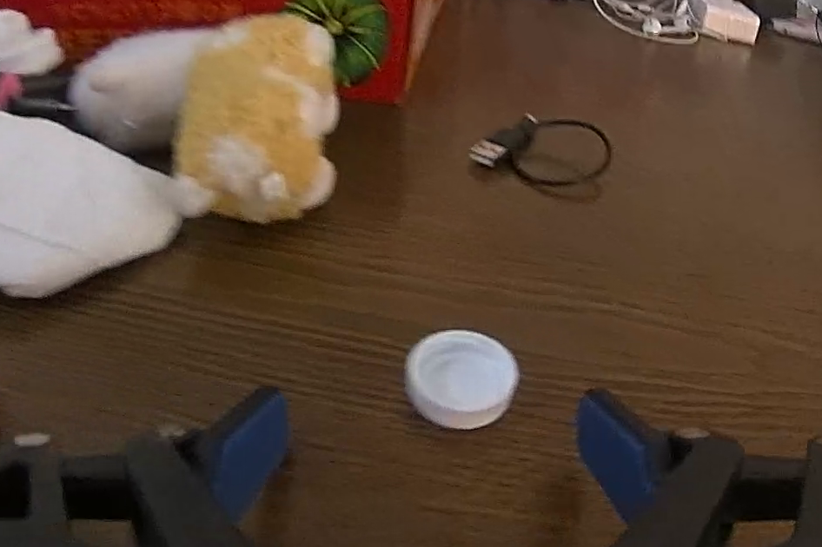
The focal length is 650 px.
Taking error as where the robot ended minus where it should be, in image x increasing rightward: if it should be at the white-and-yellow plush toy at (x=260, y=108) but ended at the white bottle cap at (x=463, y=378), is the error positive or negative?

positive

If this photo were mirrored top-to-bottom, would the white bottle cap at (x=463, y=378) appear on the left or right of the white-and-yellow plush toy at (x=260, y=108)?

right

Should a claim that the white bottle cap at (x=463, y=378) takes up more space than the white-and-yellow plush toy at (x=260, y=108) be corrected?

yes

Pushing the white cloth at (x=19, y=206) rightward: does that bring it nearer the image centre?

yes

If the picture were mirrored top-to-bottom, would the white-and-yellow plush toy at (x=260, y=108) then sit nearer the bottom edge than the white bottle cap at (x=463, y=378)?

yes

